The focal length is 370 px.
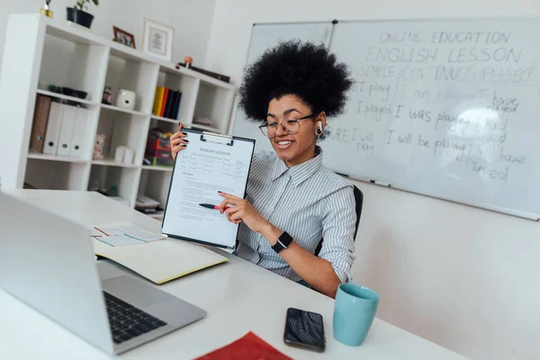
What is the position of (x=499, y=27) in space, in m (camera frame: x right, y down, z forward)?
(1.20, -0.80, 1.94)

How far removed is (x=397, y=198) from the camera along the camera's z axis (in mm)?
2234

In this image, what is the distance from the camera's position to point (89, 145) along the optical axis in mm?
2316

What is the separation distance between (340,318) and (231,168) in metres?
0.54

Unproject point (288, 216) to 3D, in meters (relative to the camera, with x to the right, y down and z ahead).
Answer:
(0.06, 0.12, 1.24)

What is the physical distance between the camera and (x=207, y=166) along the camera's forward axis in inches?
43.3

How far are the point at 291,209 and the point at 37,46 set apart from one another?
1.68m

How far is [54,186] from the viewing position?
251cm

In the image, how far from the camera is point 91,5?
7.93ft

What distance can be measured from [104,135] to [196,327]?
2.26 meters

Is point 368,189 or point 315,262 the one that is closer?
point 315,262

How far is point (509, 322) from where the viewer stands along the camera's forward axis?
1.85 meters

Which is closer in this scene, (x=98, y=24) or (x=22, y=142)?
(x=22, y=142)

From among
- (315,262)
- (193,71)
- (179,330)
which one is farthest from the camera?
(193,71)

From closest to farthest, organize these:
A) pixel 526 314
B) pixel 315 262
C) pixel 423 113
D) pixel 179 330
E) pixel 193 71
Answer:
pixel 179 330 → pixel 315 262 → pixel 526 314 → pixel 423 113 → pixel 193 71

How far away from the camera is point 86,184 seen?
2359 mm

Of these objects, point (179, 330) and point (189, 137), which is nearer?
point (179, 330)

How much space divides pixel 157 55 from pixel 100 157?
0.82 m

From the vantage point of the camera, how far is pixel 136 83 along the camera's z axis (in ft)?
8.62

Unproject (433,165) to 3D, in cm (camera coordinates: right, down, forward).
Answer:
(93, -8, 210)

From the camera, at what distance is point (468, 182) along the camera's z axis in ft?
6.55

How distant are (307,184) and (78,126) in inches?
66.0

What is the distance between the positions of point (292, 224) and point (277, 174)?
0.64 feet
